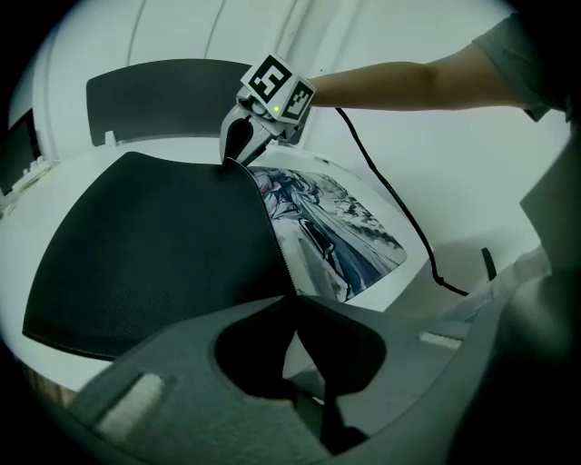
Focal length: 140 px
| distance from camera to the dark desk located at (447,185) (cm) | not visible |
